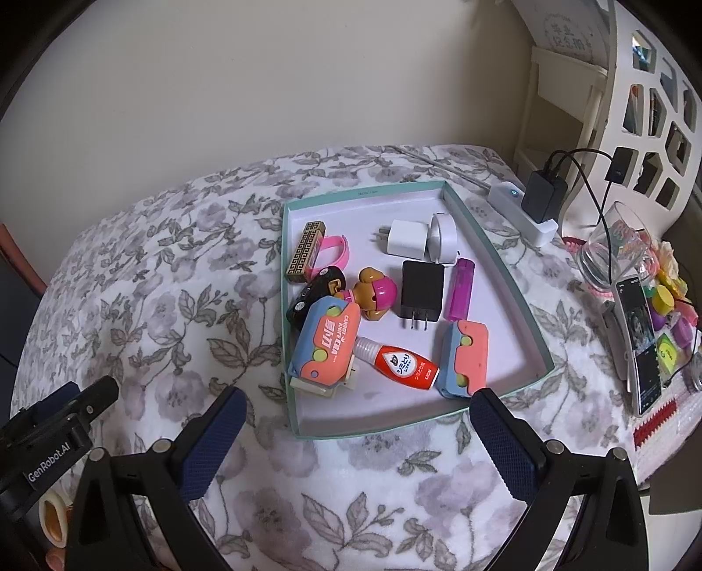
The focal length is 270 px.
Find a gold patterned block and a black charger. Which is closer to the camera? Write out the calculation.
Gold patterned block: pixel (305, 253), depth ~ 26.8 cm
Black charger: pixel (421, 292), depth ~ 24.2 cm
Depths: 24.2 < 26.8
Closer to the camera: black charger
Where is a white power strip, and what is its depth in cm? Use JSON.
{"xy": [514, 206], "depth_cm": 31.1}
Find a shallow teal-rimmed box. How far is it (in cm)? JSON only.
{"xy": [501, 296], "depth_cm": 26.3}
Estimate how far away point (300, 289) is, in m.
0.287
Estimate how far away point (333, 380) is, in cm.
18.8
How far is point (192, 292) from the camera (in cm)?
30.7
